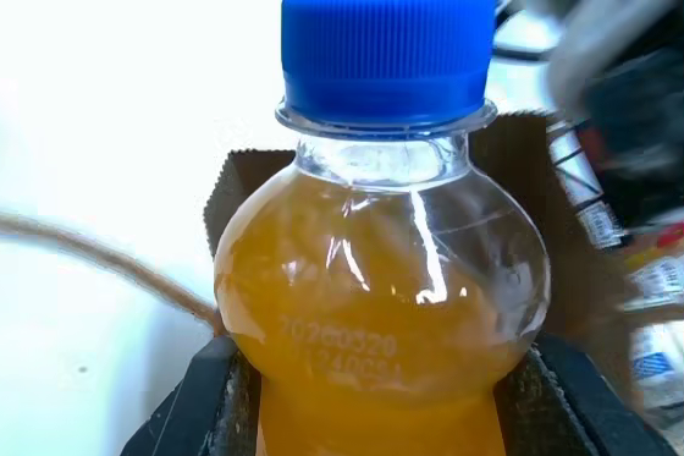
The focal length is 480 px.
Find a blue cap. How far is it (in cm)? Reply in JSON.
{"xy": [364, 61], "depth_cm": 5.8}
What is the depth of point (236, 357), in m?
0.084
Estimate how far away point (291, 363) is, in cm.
7.5
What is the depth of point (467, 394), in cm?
7.5
